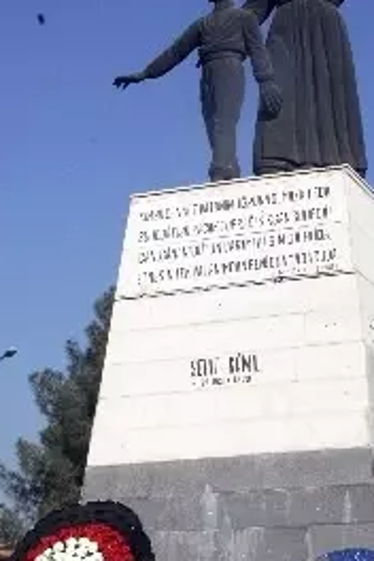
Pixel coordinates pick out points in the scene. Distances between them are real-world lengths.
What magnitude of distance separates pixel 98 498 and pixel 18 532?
4092 centimetres

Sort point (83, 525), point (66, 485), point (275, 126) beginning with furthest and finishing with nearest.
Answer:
point (66, 485) > point (275, 126) > point (83, 525)

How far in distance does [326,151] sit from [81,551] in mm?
7417

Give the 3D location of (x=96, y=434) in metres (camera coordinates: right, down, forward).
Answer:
(-0.97, 1.66, 15.30)

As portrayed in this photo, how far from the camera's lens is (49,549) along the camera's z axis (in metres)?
10.5

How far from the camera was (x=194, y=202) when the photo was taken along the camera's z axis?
15.7m

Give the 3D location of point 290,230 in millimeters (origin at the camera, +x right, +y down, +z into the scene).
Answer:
(1101, -534, 15169)

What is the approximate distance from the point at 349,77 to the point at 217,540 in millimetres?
6111

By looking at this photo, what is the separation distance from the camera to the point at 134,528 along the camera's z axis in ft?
35.4

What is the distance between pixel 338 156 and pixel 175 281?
2.63 metres

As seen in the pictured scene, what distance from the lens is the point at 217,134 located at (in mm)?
16948

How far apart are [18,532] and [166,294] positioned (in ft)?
134

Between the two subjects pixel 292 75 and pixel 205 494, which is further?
pixel 292 75

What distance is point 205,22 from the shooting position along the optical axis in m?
17.5

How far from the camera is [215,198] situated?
15.6 m

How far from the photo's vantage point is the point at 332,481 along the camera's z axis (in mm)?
13862

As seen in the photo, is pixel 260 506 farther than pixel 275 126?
No

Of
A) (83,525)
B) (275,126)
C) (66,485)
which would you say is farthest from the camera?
(66,485)

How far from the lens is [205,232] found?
15560 millimetres

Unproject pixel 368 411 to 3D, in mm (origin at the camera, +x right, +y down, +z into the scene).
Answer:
(1815, 1305, 14085)

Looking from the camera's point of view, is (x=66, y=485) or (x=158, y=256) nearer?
(x=158, y=256)

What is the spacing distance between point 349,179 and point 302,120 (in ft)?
5.44

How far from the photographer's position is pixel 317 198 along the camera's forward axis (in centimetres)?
1516
